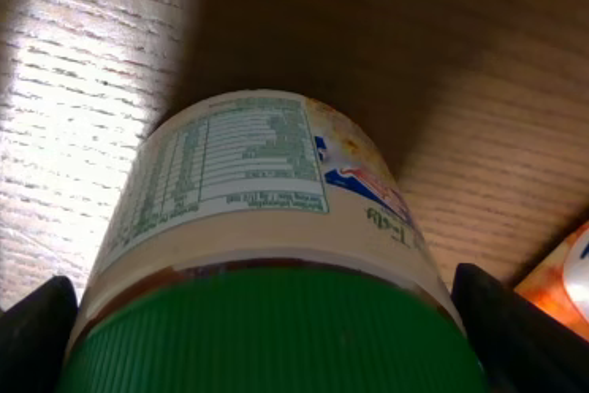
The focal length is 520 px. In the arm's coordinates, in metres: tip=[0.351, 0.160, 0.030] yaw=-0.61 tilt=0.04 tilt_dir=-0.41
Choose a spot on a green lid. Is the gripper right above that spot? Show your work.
Green lid: at (250, 341)
Spot straight below the gripper: (248, 192)
Gap right in the picture ≈ -0.002 m
Gap up in the picture ≈ 0.022 m, after correcting for the viewing angle (in raw pixels, the point is below the landing spot)
Picture right, in the arm's axes = (cos(yaw), sin(yaw)) = (cos(-0.61), sin(-0.61)) = (0.820, -0.573)
Picture up, in the arm's axes = (-sin(yaw), cos(yaw)) = (0.573, 0.820)
Move = gap right × picture right + gap up × picture up = -0.002 × (0.820, -0.573) + 0.022 × (0.573, 0.820) = (0.011, 0.019) m
Goal = tip + move = (0.351, 0.160) + (0.011, 0.019) = (0.362, 0.179) m
Length of the move = √(0.011² + 0.019²) = 0.022 m
Lined up (within 0.02 m)? 0.022 ≥ 0.02, so no
